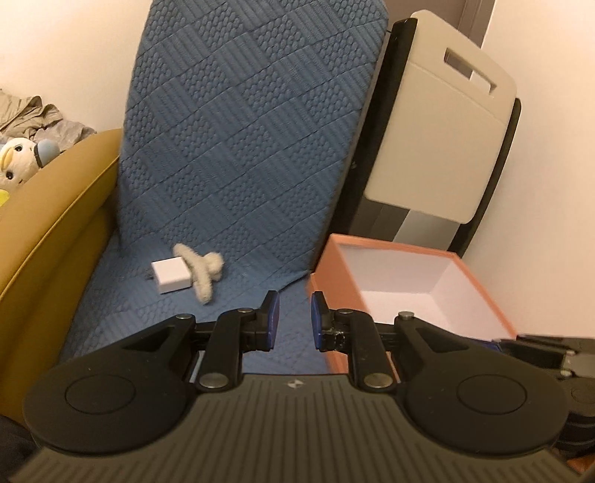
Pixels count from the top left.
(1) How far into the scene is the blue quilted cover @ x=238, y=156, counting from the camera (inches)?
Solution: Its depth is about 15.6 in.
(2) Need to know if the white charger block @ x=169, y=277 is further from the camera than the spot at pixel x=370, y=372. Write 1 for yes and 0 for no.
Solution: 1
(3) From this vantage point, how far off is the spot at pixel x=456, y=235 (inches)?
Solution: That's 21.9 in.
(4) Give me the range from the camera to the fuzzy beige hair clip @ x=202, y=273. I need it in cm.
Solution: The fuzzy beige hair clip @ x=202, y=273 sits about 39.4 cm away.
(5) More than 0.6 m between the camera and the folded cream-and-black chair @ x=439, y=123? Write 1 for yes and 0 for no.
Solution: 0
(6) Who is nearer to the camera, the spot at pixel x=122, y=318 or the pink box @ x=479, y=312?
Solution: Looks like the spot at pixel x=122, y=318.
